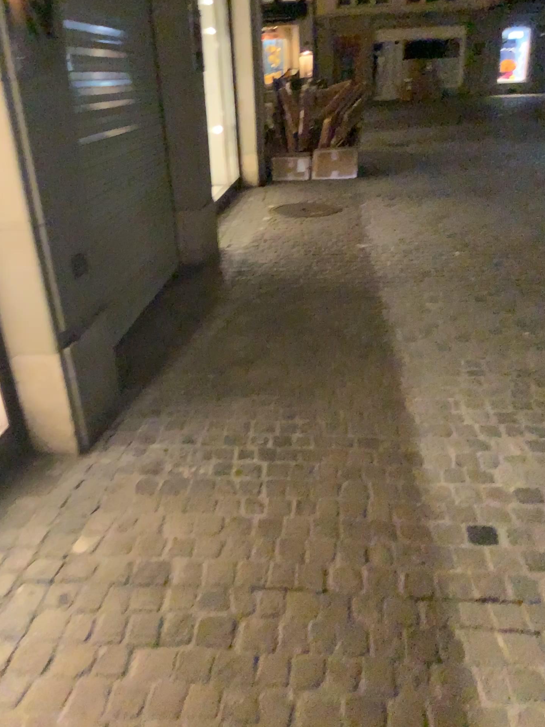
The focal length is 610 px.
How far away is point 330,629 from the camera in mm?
1621

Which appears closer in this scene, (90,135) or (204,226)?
(90,135)

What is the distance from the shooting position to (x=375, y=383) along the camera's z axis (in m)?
2.89

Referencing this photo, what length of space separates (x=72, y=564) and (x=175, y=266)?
297 centimetres

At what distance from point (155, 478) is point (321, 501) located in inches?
24.4

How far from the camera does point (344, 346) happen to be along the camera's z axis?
129 inches

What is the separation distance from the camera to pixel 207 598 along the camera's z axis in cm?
173

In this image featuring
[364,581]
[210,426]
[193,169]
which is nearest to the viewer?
[364,581]

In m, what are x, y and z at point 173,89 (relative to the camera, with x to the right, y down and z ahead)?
(-0.68, -1.87, 4.12)

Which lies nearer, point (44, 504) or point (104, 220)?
point (44, 504)

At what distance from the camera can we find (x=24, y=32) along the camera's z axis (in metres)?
1.90

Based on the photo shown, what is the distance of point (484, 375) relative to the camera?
2977mm

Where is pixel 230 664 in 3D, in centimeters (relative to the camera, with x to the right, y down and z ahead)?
(-11, 75, 153)

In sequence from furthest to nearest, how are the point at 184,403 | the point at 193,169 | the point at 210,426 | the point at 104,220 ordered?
the point at 193,169
the point at 104,220
the point at 184,403
the point at 210,426

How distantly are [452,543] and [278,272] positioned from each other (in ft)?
9.52

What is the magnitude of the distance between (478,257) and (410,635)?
3663 mm

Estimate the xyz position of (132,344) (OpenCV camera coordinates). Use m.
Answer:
(-0.77, -0.11, 3.35)

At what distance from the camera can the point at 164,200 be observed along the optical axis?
4329 millimetres

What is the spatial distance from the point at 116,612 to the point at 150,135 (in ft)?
10.7

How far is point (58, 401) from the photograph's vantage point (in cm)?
225

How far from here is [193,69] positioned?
13.7 ft

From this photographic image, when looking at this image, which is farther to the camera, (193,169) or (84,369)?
(193,169)

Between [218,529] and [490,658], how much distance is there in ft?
2.87
